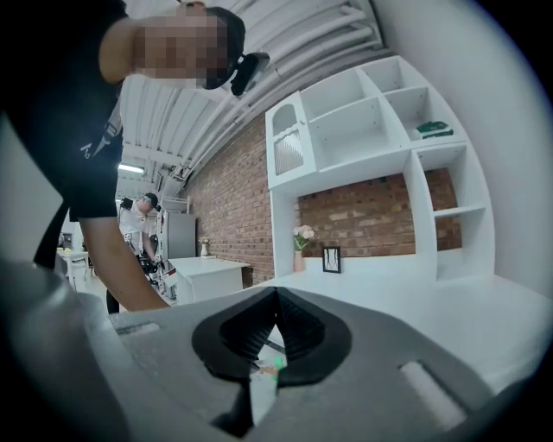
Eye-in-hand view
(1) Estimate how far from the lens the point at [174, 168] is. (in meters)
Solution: 2.776 meters
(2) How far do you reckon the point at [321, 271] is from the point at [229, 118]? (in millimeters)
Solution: 2080 millimeters
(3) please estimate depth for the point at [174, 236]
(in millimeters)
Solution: 1981 millimeters
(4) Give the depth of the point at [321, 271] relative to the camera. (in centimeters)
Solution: 76.1 centimeters
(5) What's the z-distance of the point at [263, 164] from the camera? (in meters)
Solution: 1.341 meters
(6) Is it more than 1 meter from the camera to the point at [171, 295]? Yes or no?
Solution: yes
